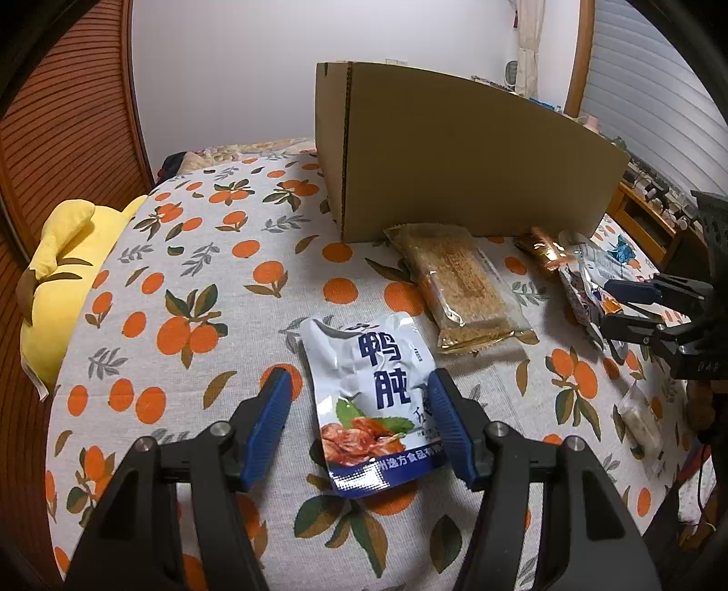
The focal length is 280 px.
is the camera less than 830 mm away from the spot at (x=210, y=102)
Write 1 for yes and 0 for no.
0
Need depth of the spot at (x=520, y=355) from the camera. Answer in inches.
The camera is 5.6 in from the spot at (x=520, y=355).
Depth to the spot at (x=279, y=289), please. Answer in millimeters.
It's 163 mm away.
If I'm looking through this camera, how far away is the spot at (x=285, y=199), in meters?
About 0.236 m from the camera.
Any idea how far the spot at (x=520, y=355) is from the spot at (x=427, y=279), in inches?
It's about 2.8 in.
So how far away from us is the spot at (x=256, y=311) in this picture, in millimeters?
About 151 mm from the camera.
